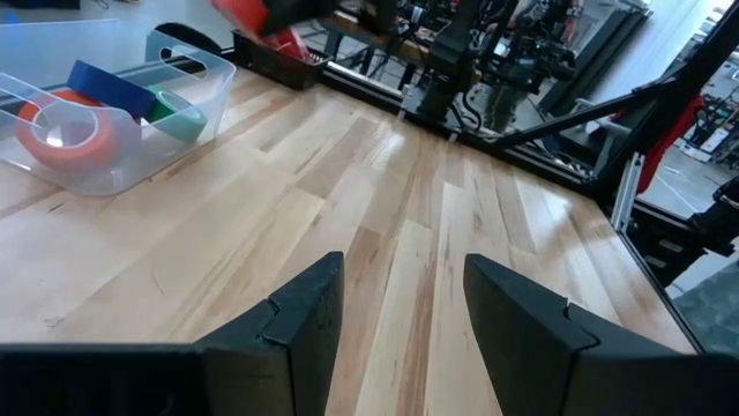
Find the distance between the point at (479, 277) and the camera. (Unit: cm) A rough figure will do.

9 centimetres

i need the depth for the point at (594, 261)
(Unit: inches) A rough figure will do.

19 inches

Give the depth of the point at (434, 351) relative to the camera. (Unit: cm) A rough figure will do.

27 centimetres

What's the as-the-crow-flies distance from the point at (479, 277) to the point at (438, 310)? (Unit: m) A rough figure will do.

0.23 metres

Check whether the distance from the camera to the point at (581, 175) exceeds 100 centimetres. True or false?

false

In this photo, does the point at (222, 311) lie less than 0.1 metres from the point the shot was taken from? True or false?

false

